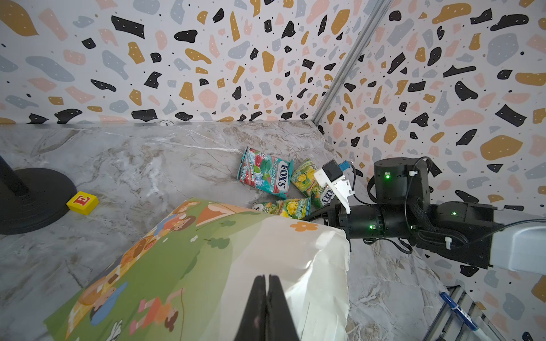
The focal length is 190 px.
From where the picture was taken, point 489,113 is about 50.0 cm away.
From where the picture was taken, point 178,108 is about 56.0 cm away.
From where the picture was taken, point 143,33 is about 40.8 cm away.
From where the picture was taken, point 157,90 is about 49.8 cm away.
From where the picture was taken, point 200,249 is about 17.8 cm away.
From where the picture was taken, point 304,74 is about 69.7 cm away.
